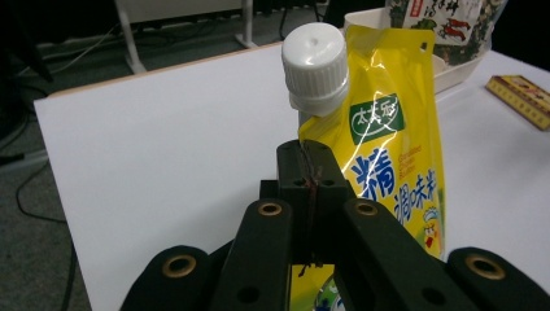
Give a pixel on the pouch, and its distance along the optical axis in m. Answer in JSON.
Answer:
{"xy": [389, 149], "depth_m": 0.129}

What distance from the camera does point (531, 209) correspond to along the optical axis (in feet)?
0.957

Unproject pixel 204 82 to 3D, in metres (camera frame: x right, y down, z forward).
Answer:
(-0.104, -0.108, 0.413)

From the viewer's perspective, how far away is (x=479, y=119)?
408 millimetres

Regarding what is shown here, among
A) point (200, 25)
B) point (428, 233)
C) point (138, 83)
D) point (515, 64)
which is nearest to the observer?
point (428, 233)

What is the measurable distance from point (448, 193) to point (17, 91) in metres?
1.679

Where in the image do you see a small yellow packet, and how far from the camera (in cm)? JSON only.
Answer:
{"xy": [522, 99], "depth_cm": 42.3}

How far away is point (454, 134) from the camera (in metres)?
0.376

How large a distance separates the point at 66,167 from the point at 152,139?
0.085 meters

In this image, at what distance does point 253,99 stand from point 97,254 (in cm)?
25.9

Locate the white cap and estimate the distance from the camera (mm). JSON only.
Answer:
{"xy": [315, 61], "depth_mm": 94}

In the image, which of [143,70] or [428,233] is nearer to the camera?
[428,233]

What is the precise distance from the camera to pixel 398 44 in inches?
5.43

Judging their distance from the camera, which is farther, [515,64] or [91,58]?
[91,58]

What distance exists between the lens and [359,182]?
12.3 centimetres

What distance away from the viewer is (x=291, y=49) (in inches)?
3.81

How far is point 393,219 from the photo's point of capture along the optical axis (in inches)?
2.72

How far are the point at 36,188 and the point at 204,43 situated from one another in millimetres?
1380

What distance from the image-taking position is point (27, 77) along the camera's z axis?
1471 mm

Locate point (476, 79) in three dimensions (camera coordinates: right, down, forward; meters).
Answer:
(0.362, -0.137, 0.502)
